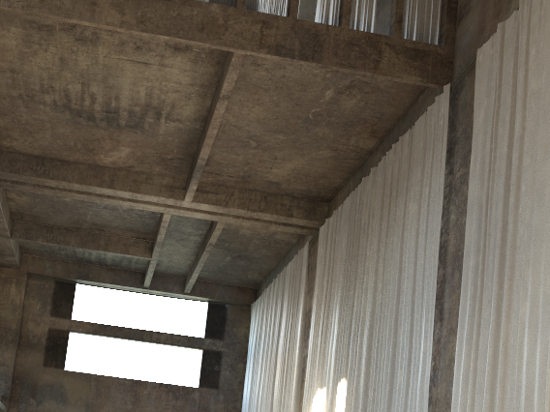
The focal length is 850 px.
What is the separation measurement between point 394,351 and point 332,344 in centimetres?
404

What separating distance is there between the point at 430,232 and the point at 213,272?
613 inches

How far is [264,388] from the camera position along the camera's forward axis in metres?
25.0

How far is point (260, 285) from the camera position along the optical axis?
29604 mm

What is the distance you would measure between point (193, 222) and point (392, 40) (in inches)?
418

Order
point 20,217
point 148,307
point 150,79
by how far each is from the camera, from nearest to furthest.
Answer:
point 150,79 < point 20,217 < point 148,307

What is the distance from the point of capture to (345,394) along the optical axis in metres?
16.9

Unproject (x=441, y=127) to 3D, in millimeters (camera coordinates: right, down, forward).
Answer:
(2667, -1219, 14583)

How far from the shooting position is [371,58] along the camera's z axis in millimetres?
14755

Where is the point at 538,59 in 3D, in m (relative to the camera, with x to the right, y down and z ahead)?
(3.27, -1.76, 11.52)

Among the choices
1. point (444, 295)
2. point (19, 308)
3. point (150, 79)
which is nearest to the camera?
point (444, 295)

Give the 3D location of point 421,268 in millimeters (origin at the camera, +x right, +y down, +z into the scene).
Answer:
(2368, 1023, 14078)

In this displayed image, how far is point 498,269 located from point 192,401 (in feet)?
63.4

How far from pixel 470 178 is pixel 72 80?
8.12 metres

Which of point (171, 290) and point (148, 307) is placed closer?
point (171, 290)

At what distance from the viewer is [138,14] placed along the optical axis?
14.1 m

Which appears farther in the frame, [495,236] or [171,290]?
[171,290]

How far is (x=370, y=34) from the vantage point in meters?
14.9

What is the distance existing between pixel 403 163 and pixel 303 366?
24.1 feet

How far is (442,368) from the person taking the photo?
12840mm

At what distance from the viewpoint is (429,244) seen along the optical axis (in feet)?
45.6

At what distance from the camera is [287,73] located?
52.8ft
